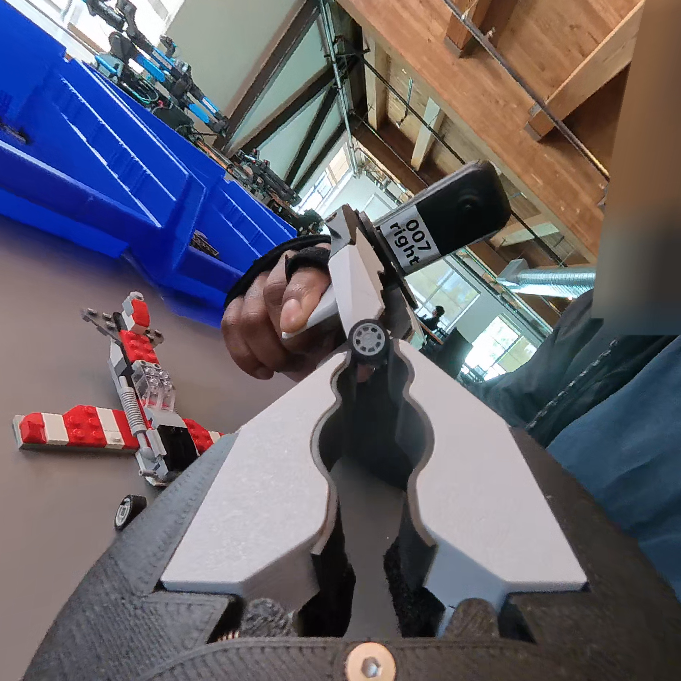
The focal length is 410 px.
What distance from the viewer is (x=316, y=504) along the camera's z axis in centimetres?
7.4

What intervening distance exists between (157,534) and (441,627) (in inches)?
8.77

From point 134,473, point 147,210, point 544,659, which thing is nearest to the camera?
point 544,659

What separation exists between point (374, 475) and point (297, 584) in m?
0.345

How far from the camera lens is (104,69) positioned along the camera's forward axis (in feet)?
6.781

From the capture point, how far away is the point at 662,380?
274 millimetres

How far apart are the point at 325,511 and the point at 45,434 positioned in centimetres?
16.2

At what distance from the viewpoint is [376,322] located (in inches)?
5.73

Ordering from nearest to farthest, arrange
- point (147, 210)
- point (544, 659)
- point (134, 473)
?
point (544, 659) < point (134, 473) < point (147, 210)

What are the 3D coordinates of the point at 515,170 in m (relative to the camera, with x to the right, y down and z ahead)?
(2.012, -1.873, 4.823)

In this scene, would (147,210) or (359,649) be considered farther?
(147,210)

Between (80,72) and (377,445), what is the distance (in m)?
0.496

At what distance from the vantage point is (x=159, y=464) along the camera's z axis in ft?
0.651

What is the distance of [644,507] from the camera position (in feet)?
0.745

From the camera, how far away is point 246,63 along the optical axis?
5.188 metres

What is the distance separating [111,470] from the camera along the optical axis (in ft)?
0.634

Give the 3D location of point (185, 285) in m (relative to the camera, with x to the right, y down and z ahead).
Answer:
(-0.149, -0.049, 0.422)

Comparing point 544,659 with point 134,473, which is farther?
point 134,473

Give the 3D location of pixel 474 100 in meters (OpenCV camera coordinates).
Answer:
(1.495, -2.560, 4.792)

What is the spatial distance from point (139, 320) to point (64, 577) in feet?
0.484

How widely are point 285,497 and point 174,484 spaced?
2.3cm

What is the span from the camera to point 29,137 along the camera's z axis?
504 millimetres
